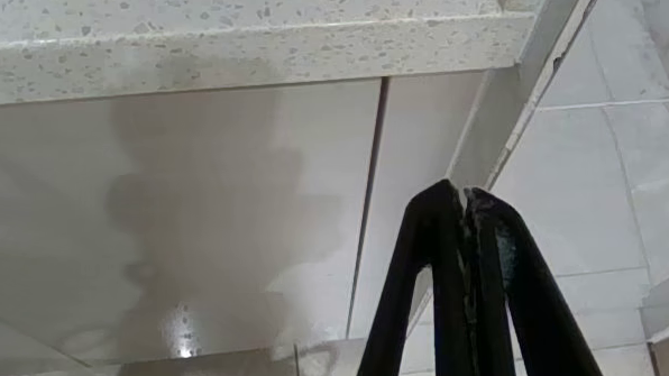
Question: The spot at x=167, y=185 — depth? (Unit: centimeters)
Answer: 44.1 cm

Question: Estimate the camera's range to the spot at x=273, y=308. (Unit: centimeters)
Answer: 77.7 cm

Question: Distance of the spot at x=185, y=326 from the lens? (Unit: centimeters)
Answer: 81.1 cm

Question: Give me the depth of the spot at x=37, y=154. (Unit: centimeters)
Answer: 38.8 cm

